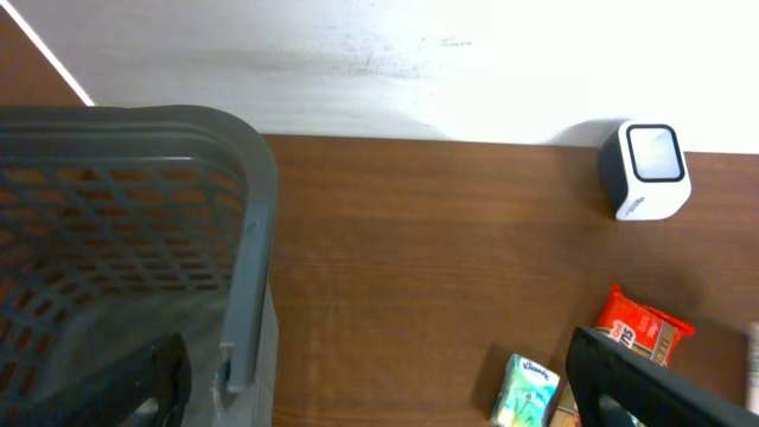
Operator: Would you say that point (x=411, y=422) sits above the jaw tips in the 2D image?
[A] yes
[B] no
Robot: [B]
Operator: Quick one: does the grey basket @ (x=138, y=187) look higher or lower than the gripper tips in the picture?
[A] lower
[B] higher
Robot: [B]
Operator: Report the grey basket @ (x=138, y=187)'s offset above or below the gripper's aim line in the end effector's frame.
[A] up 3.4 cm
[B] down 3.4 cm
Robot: [B]
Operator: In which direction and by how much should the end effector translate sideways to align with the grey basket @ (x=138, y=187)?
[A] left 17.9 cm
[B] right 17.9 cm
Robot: [A]
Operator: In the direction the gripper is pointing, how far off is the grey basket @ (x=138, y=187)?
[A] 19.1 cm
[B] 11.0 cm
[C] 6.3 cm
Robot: [A]
